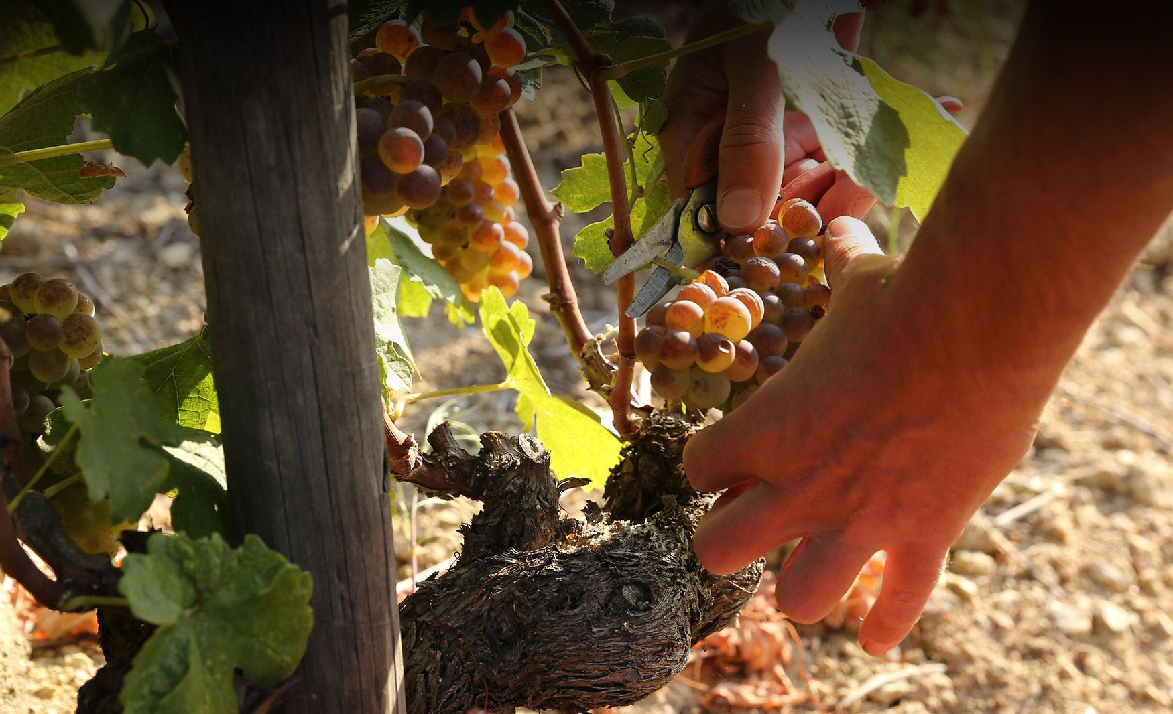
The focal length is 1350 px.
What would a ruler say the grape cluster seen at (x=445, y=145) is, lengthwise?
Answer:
0.127 m
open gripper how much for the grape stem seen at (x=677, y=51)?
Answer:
0.003 m
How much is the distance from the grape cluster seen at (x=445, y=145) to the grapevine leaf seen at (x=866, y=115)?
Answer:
0.178 m
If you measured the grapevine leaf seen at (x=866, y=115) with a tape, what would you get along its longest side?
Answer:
0.094 m
